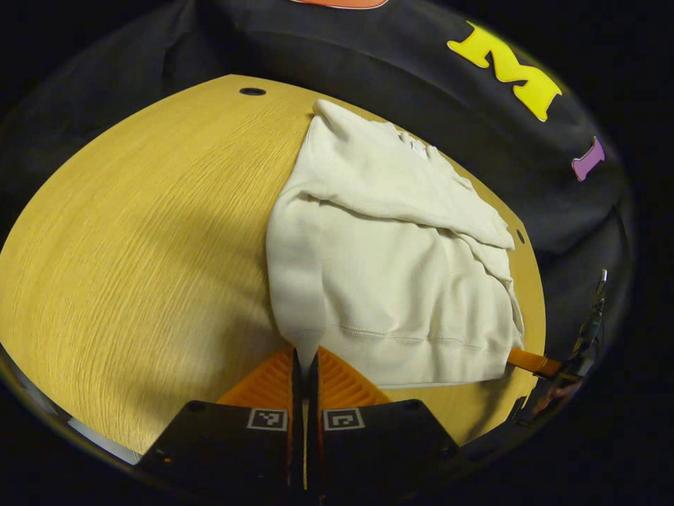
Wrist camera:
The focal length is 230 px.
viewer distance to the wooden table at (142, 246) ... 12.9 cm
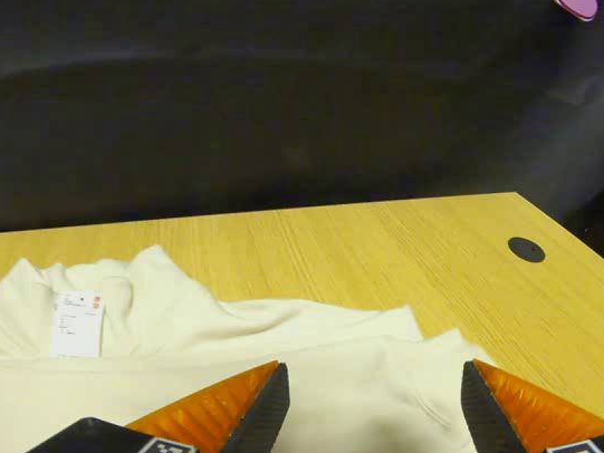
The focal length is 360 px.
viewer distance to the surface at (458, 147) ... 40.6 cm
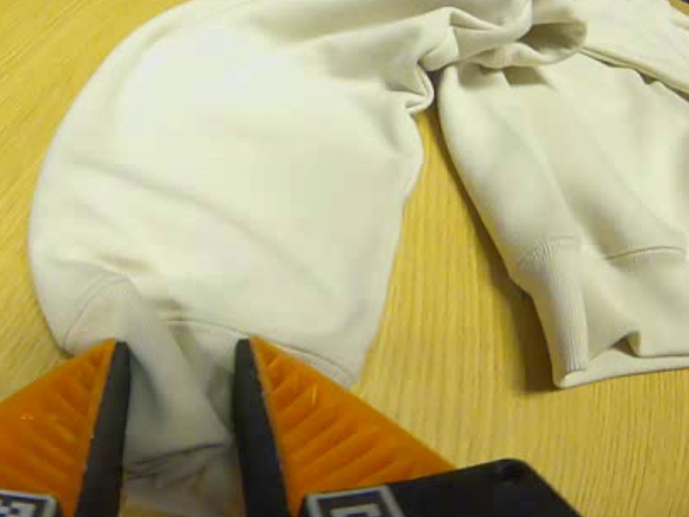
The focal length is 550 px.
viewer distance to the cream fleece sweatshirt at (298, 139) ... 20.5 cm
